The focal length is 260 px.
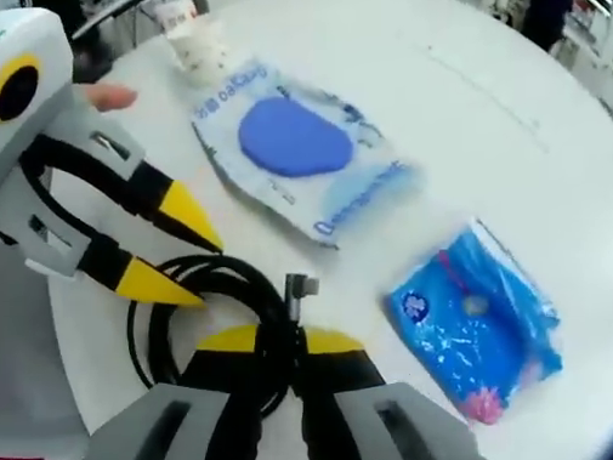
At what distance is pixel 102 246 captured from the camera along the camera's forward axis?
91mm

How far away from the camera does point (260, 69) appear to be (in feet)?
0.763

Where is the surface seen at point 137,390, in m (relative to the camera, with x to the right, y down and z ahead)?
(-0.117, 0.120, 0.129)

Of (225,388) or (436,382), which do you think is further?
(436,382)

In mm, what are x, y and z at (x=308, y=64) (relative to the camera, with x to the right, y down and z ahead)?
(8, -203, 272)

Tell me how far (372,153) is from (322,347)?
15.4 cm

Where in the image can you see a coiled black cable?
(204, 291)

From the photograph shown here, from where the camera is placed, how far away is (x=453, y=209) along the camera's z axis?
6.99 inches

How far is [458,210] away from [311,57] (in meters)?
0.257

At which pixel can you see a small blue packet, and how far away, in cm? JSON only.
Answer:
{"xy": [475, 322], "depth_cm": 12.9}

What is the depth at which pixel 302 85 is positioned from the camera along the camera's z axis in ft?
0.764

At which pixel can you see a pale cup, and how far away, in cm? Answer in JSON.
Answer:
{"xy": [189, 37], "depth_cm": 19.9}

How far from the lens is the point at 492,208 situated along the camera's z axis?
0.175 metres

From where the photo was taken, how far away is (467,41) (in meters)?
0.319

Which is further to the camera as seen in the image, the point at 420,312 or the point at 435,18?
the point at 435,18

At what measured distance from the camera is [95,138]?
94 millimetres

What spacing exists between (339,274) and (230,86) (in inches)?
8.52

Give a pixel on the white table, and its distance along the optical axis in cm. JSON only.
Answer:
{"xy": [457, 73], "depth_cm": 26.1}

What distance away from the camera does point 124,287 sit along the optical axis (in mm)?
96

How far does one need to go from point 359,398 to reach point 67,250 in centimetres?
13.0

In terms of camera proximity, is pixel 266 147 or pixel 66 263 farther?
pixel 266 147
